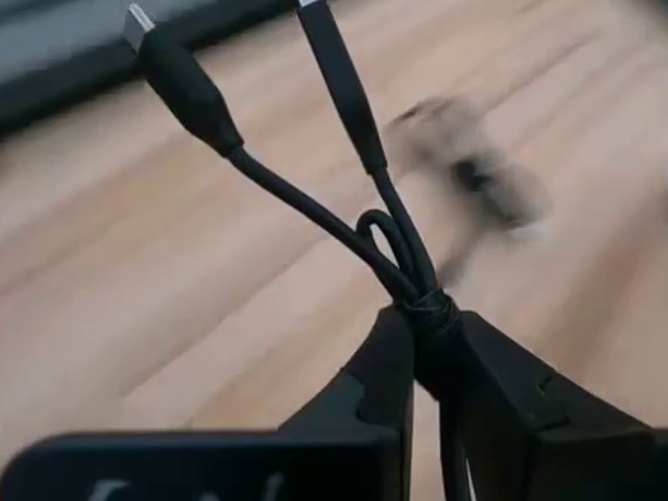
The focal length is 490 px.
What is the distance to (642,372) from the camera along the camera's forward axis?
25.9 centimetres

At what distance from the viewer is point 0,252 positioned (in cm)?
23.2

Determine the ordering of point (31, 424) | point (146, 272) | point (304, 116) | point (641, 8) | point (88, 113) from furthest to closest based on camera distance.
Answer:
point (641, 8) → point (304, 116) → point (88, 113) → point (146, 272) → point (31, 424)

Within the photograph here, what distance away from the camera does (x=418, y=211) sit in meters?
0.281

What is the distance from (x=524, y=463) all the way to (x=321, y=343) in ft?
0.593

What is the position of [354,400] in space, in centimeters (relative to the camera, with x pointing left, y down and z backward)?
(-0.3, 2.0, -6.6)

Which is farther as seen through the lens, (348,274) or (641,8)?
(641,8)

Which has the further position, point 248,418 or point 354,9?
point 354,9

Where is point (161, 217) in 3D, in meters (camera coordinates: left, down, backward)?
(0.084, -0.016, -0.252)

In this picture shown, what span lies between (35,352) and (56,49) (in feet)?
0.512

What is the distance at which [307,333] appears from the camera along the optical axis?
9.40 inches

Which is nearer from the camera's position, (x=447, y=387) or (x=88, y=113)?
(x=447, y=387)

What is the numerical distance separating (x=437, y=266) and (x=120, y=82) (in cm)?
20.1

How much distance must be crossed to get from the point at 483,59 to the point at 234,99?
18.5 cm

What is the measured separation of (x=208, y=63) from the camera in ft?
0.990

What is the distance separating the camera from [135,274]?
0.780 ft

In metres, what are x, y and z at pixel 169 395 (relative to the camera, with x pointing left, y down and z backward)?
(0.069, 0.062, -0.217)

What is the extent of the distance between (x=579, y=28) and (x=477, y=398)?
42.3 cm

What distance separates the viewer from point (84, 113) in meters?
0.271

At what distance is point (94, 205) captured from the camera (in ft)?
0.818

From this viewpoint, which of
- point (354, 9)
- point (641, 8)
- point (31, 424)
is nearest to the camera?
point (31, 424)

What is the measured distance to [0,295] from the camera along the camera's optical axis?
22.4 centimetres

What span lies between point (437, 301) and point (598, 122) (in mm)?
321
